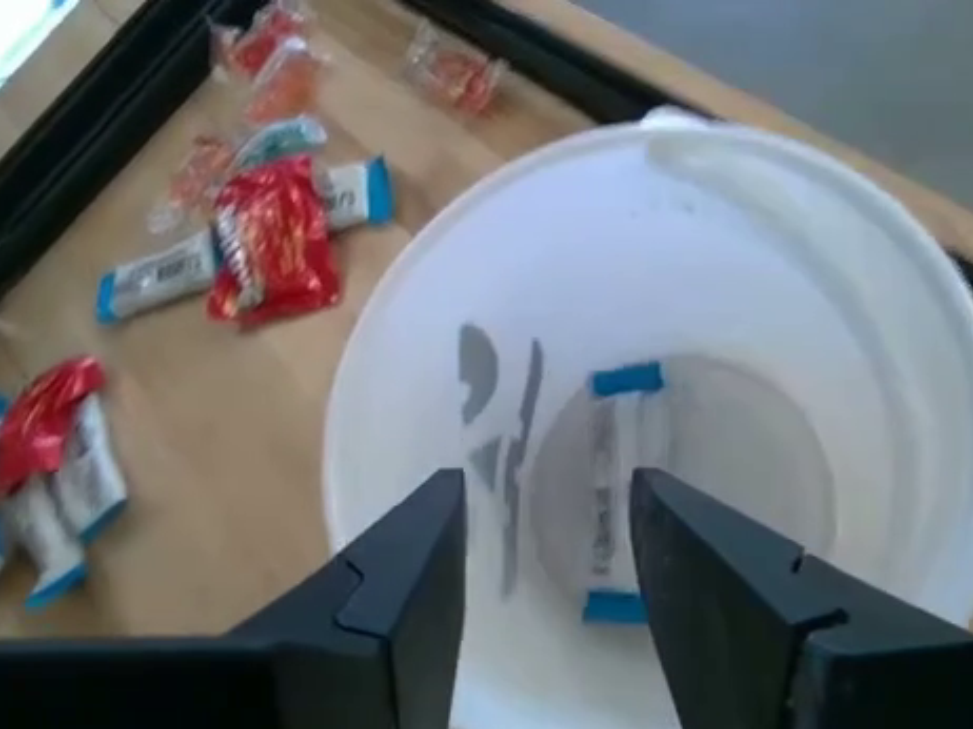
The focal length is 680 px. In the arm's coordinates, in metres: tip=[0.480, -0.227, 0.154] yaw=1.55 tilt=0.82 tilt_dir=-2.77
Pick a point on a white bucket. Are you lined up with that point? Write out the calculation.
White bucket: pixel (900, 359)
Spot straight below the gripper: (691, 583)
Offset right in the picture ≈ 0.064 m
Offset up in the picture ≈ 0.040 m
Picture right, in the arm's axes = (cos(yaw), sin(yaw)) = (cos(1.55), sin(1.55)) = (0.021, 1.000)
Picture up, in the arm's axes = (-sin(yaw), cos(yaw)) = (-1.000, 0.021)
Move = offset right × picture right + offset up × picture up = 0.064 × (0.021, 1.000) + 0.040 × (-1.000, 0.021) = (-0.039, 0.065) m
Target = tip + move = (0.480, -0.227) + (-0.039, 0.065) = (0.441, -0.162) m
Length of the move = √((-0.039)² + 0.065²) = 0.076 m
Lined up (within 0.02 m)? 0.076 ≥ 0.02, so no
